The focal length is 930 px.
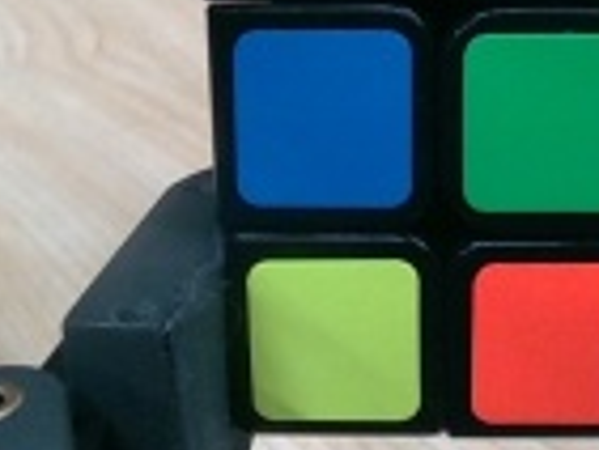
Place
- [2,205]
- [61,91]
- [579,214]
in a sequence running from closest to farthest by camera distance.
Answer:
[579,214] < [2,205] < [61,91]

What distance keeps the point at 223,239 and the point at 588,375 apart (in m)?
0.033

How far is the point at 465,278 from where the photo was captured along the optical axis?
0.253ft

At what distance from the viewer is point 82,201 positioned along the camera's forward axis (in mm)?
280

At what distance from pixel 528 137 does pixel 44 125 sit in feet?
0.868

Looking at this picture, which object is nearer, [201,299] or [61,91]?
[201,299]

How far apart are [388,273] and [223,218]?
0.015 metres

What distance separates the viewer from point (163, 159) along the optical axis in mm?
304

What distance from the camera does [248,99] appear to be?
0.076m

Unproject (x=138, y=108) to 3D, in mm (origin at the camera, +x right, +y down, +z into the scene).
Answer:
(-54, -41, 331)

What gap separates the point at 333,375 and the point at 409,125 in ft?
0.074

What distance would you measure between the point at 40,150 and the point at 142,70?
6.7 centimetres

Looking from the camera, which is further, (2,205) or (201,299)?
(2,205)

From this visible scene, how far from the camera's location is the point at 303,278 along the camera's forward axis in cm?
7.9

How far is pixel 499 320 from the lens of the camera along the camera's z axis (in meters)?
0.077

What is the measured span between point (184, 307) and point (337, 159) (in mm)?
17

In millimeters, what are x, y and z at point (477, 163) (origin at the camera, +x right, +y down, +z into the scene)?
(15, -5, 75)

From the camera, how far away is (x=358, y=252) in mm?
78

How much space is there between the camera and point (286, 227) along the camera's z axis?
7.9 cm

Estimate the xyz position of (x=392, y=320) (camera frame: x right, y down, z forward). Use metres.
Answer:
(0.008, 0.008, 0.079)

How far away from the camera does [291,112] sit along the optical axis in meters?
0.076

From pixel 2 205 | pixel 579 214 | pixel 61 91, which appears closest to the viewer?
pixel 579 214

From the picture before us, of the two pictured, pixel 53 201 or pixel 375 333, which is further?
pixel 53 201
